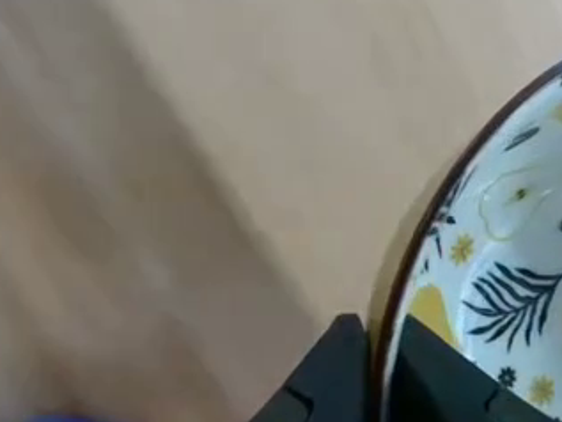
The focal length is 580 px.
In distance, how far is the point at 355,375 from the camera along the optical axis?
7.6 cm

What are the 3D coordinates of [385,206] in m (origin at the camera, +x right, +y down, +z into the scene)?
(0.036, -0.001, 0.195)

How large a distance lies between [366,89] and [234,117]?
44mm

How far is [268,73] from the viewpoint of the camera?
0.183 m

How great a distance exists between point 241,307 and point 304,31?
11.2 centimetres

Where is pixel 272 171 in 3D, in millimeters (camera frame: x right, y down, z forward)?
(-2, -13, 187)

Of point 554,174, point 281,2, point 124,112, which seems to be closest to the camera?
point 554,174

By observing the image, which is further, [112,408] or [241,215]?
[112,408]

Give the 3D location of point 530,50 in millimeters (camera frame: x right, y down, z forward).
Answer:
(88, -56, 197)

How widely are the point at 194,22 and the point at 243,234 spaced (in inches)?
3.40

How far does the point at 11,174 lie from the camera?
0.705ft

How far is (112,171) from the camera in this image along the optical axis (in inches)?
8.70

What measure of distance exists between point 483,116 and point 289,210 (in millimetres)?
75

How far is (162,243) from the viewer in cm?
22.7

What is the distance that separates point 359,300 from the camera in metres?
0.197

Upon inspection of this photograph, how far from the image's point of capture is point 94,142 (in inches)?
8.61

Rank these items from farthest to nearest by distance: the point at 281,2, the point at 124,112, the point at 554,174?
1. the point at 124,112
2. the point at 281,2
3. the point at 554,174

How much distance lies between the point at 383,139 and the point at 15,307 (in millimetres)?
149

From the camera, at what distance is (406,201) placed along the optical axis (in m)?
0.196

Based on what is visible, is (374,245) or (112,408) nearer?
(374,245)

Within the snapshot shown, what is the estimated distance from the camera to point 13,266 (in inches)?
8.60

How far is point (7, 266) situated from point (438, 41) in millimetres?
174

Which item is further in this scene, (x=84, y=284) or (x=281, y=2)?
(x=84, y=284)
